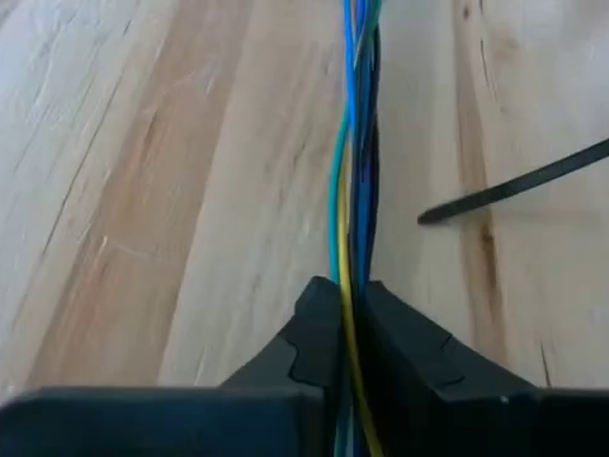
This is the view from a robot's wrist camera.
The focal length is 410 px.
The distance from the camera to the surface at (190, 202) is 13.1 cm.
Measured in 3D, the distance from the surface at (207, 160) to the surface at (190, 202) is 1.6 cm.
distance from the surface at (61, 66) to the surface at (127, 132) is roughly 4.0 cm
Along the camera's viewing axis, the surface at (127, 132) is 14.0 cm out.
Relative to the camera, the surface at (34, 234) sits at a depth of 12.4 cm.
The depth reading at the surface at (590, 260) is 12.8 cm.
